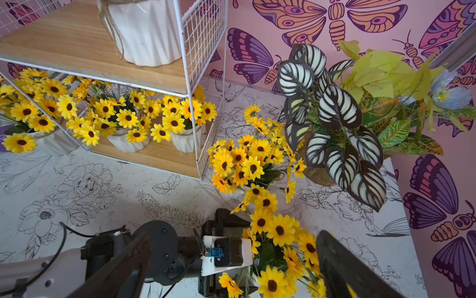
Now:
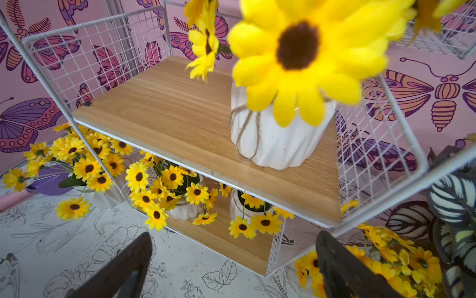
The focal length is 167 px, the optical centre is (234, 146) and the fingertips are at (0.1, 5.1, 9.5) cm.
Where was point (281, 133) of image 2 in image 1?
[131, 29]
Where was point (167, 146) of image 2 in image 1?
[67, 62]
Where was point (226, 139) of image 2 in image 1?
[117, 53]
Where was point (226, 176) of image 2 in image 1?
[112, 74]
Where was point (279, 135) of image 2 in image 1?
[131, 32]
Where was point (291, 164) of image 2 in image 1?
[161, 61]
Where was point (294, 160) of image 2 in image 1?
[161, 56]
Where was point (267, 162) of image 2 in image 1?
[141, 61]
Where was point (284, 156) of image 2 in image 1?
[147, 51]
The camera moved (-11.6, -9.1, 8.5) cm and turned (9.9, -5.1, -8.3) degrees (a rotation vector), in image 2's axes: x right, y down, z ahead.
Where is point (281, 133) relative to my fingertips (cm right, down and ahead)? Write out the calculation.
Match in image 1: (131, 29)
Lens distortion: small
Corrected for the turn = (131, 29) rotated by (-9.9, 5.1, 8.3) degrees = (173, 61)
Disparity in x = 173 - 281 = -108 px
Pixels from centre = 173 - 234 = -61 px
Depth = (focal length * move right - pixels from centre * move ahead) / disparity = (167 * (-11.6) - (-61) * 8.5) / (-108) = (-1937.2 - (-518.5)) / (-108) = -1418.7 / (-108) = 13.1 cm
Right of the camera = (x - centre x) * depth / focal length = (281 - 234) * 13.1 / 167 = 3.7 cm
Down from the camera = (y - centre y) * depth / focal length = (133 - 146) * 13.1 / 167 = -1.0 cm
From the fingertips = (right, down, depth) - fingertips = (3.7, -1.0, 13.1) - (0.1, 5.1, 9.5) = (3.6, -6.1, 3.6) cm
Would closing now pinch that exact spot? no
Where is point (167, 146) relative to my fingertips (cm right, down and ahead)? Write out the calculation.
Match in image 1: (67, 62)
Lens distortion: small, but non-square pixels can throw off triangulation
Depth by eye ~ 17.3 cm
Right of the camera = (x - centre x) * depth / focal length = (167 - 234) * 17.3 / 167 = -6.9 cm
Down from the camera = (y - centre y) * depth / focal length = (146 - 146) * 17.3 / 167 = 0.0 cm
From the fingertips = (right, down, depth) - fingertips = (-6.9, 0.0, 17.3) - (0.1, 5.1, 9.5) = (-7.0, -5.1, 7.8) cm
Would closing now pinch that exact spot? no
